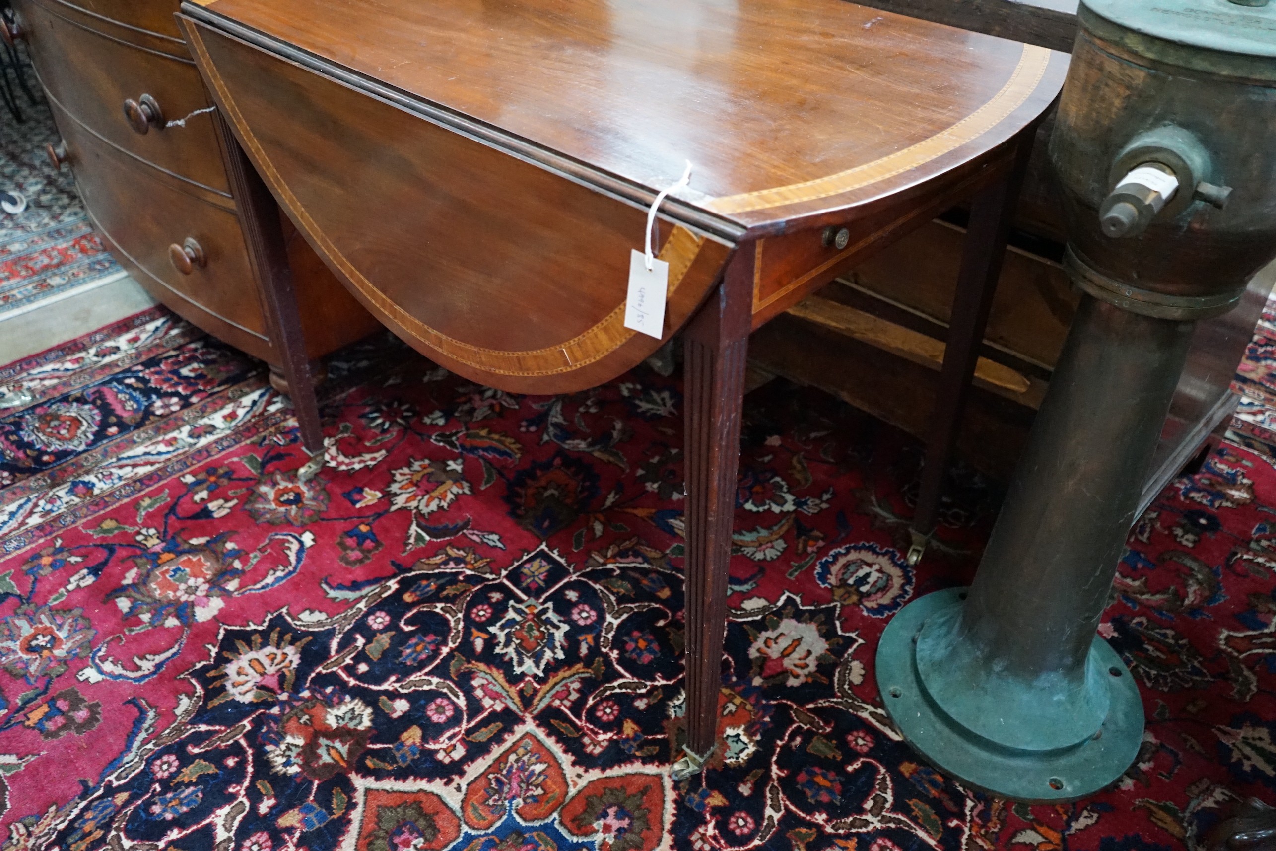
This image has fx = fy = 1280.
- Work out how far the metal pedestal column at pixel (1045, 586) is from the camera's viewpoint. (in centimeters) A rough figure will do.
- That's 156 cm.
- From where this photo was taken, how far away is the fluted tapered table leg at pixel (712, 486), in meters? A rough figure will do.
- Maybe 1.38 m.
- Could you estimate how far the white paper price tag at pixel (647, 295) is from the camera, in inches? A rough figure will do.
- About 50 in from the camera.
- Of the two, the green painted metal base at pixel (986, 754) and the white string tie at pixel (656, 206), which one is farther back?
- The green painted metal base is the farther one.
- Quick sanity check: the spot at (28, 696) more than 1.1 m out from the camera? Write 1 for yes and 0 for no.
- 1
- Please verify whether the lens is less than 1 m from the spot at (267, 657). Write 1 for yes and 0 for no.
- 0
